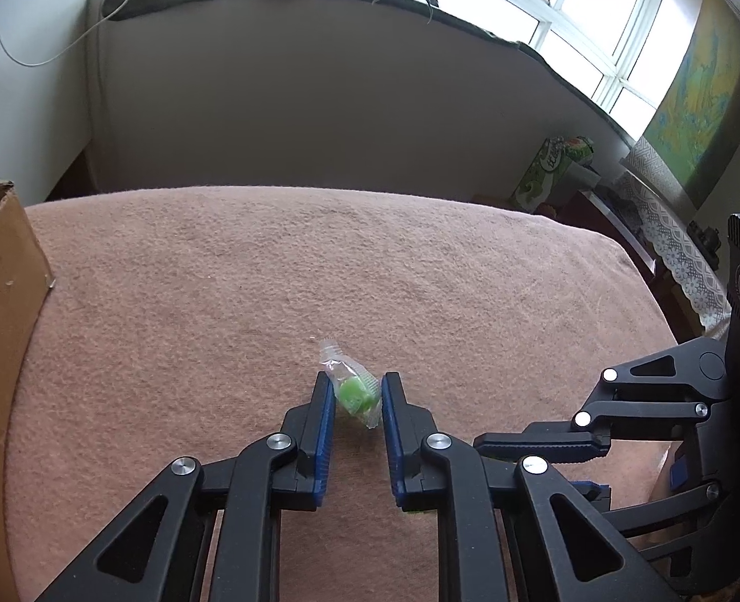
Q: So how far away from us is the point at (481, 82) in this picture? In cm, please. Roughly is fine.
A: 54 cm from the camera.
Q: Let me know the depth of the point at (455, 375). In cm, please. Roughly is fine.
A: Looks like 15 cm.
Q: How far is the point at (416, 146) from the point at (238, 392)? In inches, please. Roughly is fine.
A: About 27 in apart.
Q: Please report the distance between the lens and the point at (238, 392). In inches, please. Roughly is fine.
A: 4 in, roughly.
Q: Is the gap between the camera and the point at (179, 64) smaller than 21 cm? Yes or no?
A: No.
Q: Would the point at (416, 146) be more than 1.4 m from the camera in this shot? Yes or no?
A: No.
